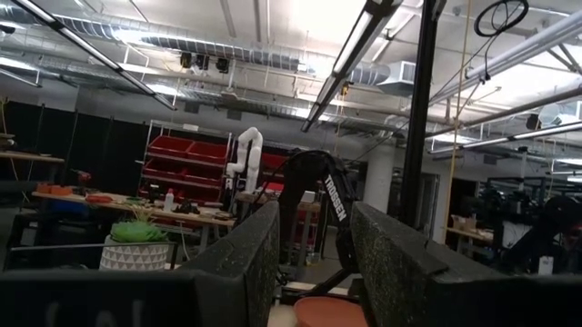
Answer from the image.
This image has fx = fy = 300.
sensor-to-spot at pixel [55, 236] distance: 2.48 m
farther object (the spot at pixel [341, 133] | the spot at pixel [167, 190]): The spot at pixel [341, 133]
3D dist the spot at pixel [213, 203] to the spot at pixel [167, 190]: 0.56 m
